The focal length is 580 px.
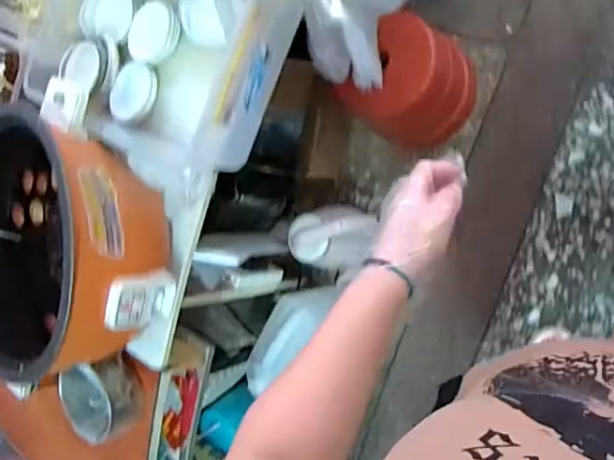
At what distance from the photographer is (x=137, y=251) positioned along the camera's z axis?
75.6 cm

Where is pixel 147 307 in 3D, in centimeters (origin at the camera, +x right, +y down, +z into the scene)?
(-22.5, 10.3, 76.5)

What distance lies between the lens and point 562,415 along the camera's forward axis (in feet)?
0.887

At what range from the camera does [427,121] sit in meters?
1.266

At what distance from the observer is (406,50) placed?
1206 mm

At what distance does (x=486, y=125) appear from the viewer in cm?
137.2

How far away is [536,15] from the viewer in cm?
129.7

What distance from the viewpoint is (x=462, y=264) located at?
4.561ft

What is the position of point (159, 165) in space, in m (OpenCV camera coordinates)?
(-0.234, -0.092, 0.868)

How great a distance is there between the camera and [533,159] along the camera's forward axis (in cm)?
131.9

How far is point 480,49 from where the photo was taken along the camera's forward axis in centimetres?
138.4

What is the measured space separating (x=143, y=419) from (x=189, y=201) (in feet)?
1.350

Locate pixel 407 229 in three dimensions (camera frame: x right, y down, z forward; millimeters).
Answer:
(87, 0, 491)
